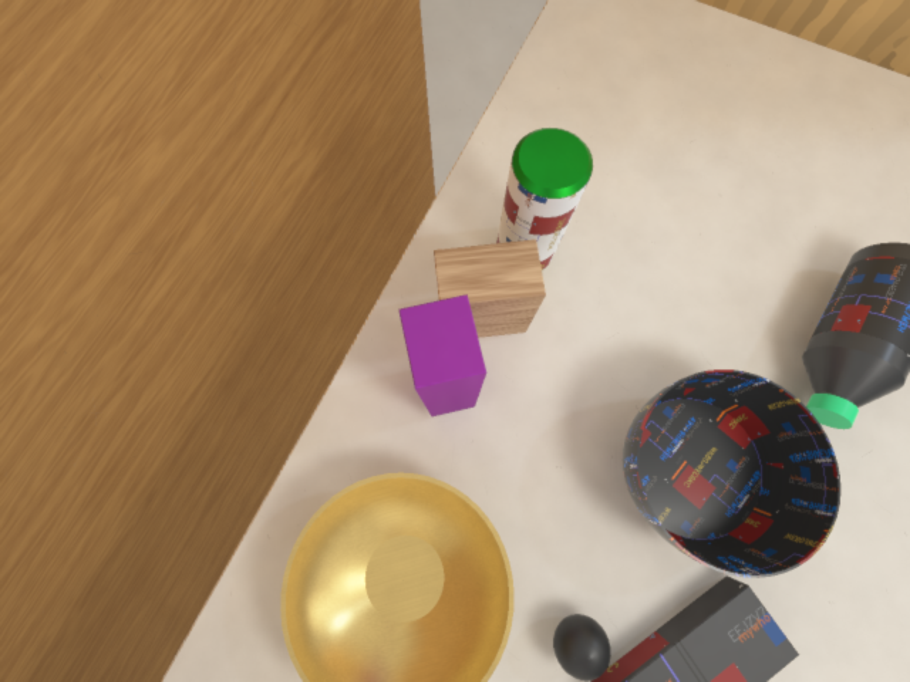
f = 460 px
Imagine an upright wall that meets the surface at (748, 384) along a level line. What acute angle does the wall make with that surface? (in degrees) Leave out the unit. 5
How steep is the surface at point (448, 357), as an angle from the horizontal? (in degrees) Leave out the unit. 0
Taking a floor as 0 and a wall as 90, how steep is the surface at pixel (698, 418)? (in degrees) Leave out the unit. 0
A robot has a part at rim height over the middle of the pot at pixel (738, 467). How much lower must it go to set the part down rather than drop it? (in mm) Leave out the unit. 61
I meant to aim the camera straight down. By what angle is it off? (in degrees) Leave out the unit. 15
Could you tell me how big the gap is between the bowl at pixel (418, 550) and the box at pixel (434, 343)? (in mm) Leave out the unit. 45
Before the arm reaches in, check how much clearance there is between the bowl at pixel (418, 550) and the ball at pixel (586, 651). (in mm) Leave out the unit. 41
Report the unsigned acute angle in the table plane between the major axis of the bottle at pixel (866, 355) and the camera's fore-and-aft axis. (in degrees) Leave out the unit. 35
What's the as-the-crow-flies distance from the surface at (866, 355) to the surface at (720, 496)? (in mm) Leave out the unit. 148
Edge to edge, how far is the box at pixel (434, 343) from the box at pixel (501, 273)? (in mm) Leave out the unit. 17
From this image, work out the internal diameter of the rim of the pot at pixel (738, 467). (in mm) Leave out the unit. 133
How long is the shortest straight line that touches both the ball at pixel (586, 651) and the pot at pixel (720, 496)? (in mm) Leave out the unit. 76
